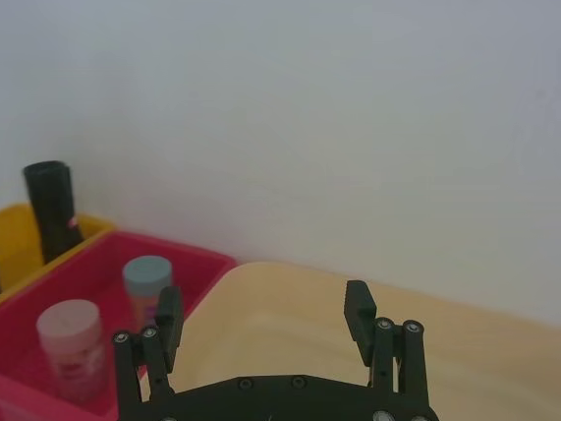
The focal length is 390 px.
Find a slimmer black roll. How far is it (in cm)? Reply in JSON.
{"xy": [48, 178], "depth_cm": 42.1}
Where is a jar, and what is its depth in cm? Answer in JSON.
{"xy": [68, 327], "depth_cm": 31.8}
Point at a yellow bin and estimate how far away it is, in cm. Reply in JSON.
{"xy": [12, 232], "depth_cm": 53.4}
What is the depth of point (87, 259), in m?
0.452
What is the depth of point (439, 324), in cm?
38.7
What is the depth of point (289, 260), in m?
0.442
